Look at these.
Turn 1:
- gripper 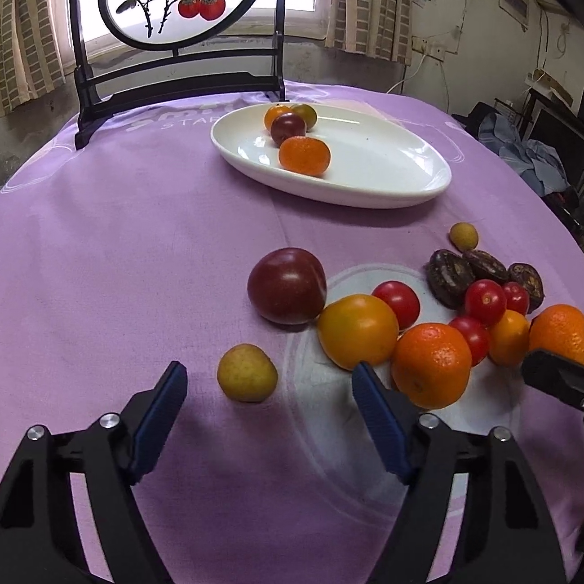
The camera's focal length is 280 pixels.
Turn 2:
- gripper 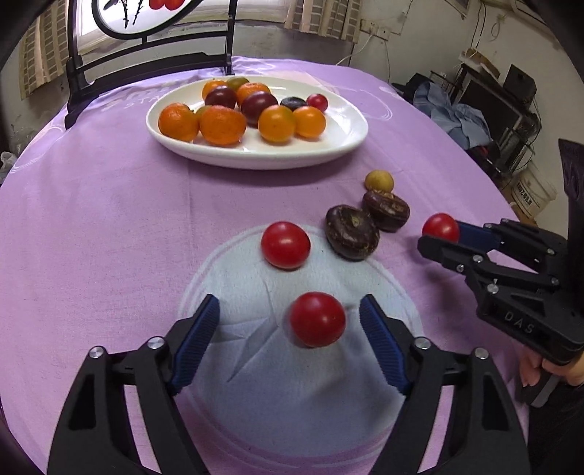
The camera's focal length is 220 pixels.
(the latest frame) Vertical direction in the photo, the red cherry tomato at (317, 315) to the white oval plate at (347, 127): up.
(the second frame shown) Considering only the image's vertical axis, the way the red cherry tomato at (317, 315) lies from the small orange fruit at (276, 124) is down.
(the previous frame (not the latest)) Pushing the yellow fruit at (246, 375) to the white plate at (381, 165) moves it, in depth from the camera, farther
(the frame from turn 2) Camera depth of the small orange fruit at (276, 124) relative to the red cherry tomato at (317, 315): farther.
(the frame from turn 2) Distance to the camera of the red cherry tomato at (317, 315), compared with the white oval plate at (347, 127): closer.
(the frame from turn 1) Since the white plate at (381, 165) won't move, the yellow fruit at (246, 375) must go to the right in the image to meet it.
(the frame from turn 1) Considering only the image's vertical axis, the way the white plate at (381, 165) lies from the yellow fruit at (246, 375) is up.
